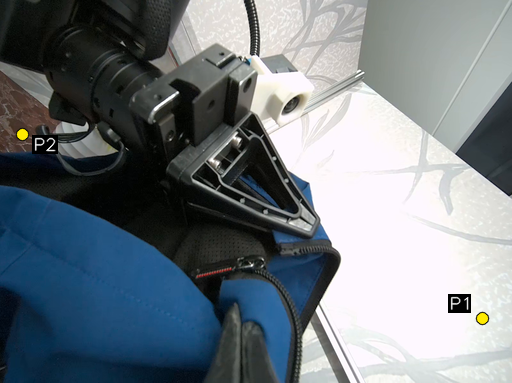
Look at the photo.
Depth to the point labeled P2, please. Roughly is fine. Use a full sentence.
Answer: In camera coordinates, the point labeled P2 has a depth of 390 millimetres.
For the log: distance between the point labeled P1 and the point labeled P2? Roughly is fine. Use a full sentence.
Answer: Measured in 3D, the distance from the point labeled P1 to the point labeled P2 is 1041 millimetres.
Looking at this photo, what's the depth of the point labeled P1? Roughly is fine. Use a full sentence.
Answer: The camera is separated from the point labeled P1 by 522 millimetres.
